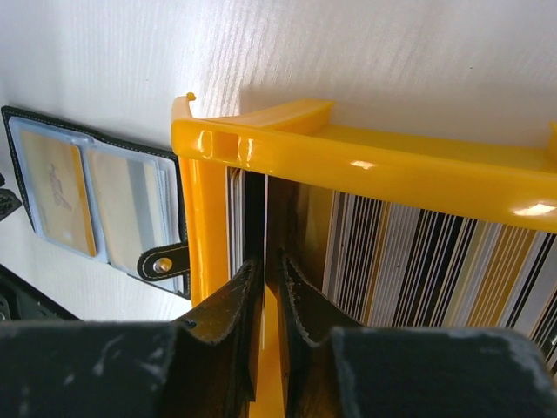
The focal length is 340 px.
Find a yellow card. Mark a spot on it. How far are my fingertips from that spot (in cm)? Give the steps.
Where the fingertips would meet: pixel (269, 258), depth ~ 14.9 cm
Yellow card: pixel (55, 167), depth ~ 22.6 cm
Ahead = object depth - fingertip depth = 22.6 - 14.9 = 7.7 cm
Right of the fingertips ~ -14.6 cm
Down from the fingertips ~ -5.0 cm
Straight-line distance = sqrt(ahead**2 + right**2 + down**2) = sqrt(7.7**2 + (-14.6)**2 + (-5.0)**2) = 17.2 cm
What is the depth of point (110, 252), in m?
0.24
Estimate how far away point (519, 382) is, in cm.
3.1
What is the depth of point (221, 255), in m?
0.14
